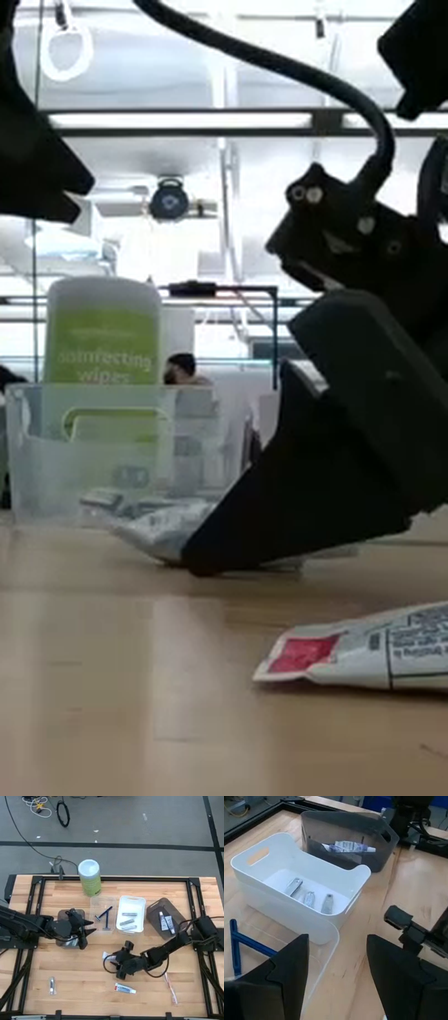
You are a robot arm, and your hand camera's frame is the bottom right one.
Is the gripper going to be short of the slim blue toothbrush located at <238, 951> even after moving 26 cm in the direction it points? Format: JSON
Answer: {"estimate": false}
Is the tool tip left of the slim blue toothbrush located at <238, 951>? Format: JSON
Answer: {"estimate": false}
